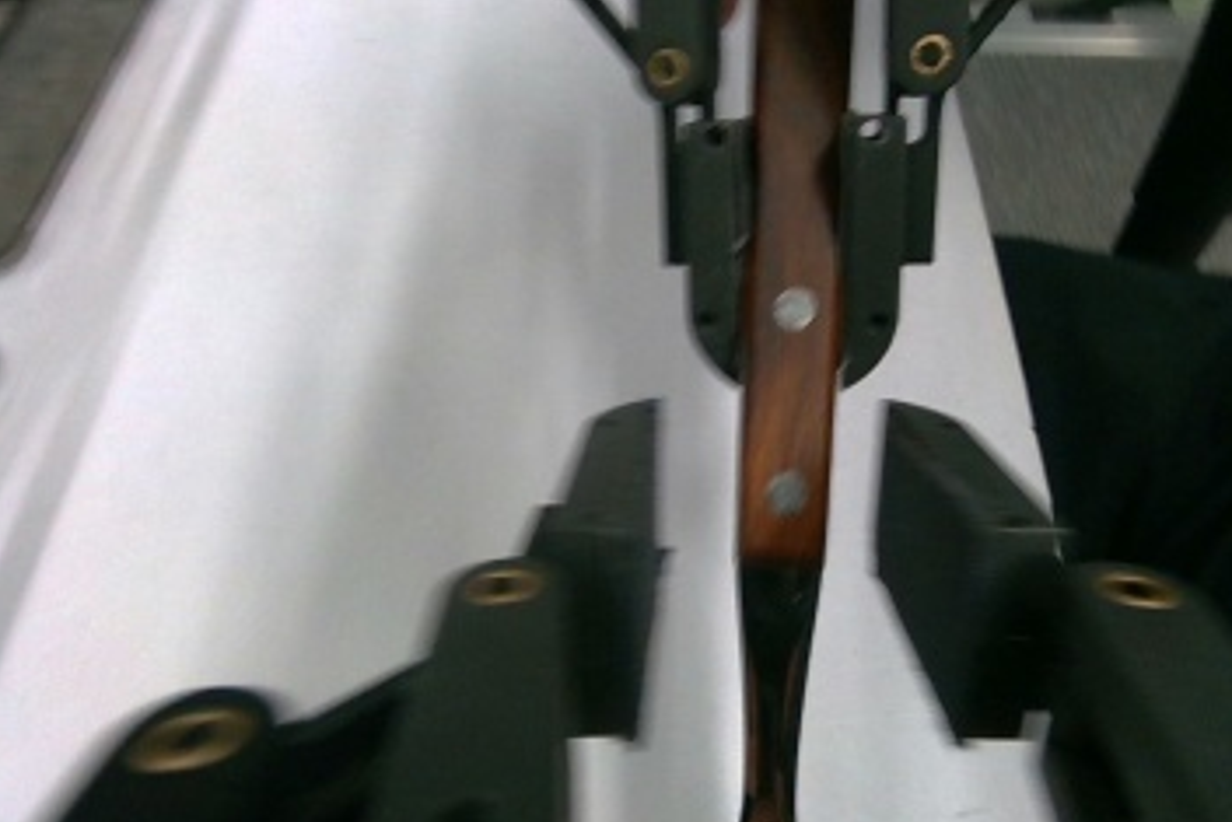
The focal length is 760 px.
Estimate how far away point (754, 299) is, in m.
0.094
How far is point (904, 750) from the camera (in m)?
0.157
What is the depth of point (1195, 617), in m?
0.065
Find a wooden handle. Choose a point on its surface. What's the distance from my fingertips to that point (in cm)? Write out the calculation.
Where the fingertips would meet: at (768, 466), depth ≈ 11.4 cm
Wooden handle: at (803, 299), depth ≈ 9.3 cm
Ahead = object depth - fingertip depth = 9.3 - 11.4 = -2.1 cm
Right of the fingertips ≈ 0.3 cm
Down from the fingertips ≈ -2.2 cm
Total distance = √(ahead² + right² + down²) = √((-2.1)² + 0.3² + (-2.2)²) = 3.1 cm
